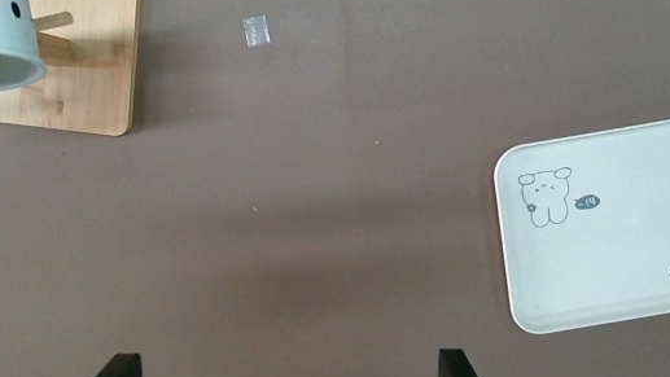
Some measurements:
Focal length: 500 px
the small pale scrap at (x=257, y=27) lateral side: left
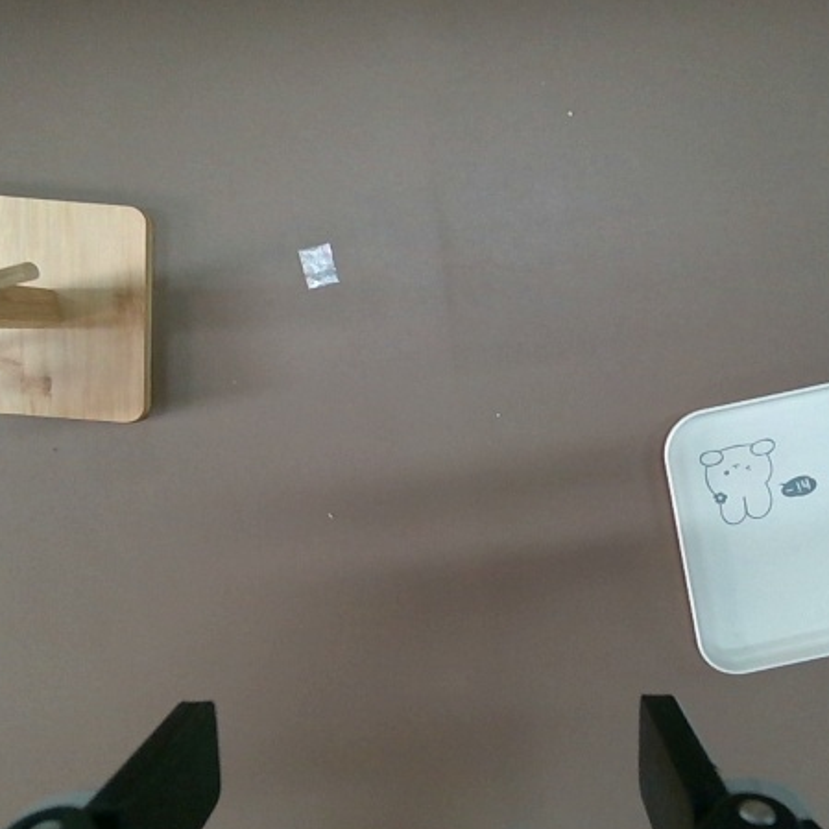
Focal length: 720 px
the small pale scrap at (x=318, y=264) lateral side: left
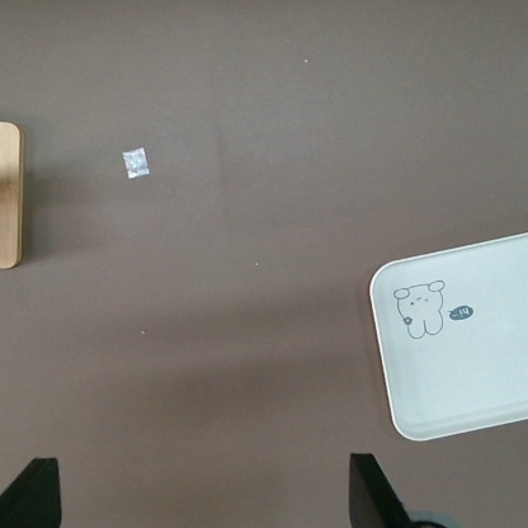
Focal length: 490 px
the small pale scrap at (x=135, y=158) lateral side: left
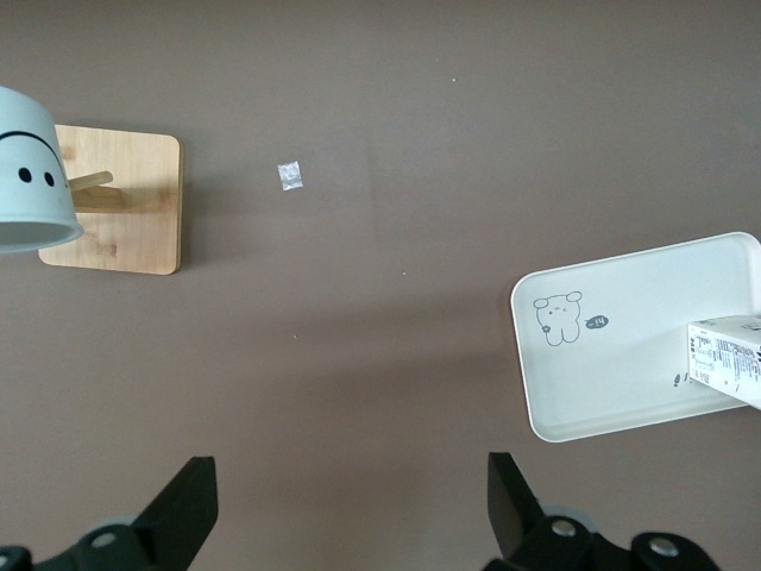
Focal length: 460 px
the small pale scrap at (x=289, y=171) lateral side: left
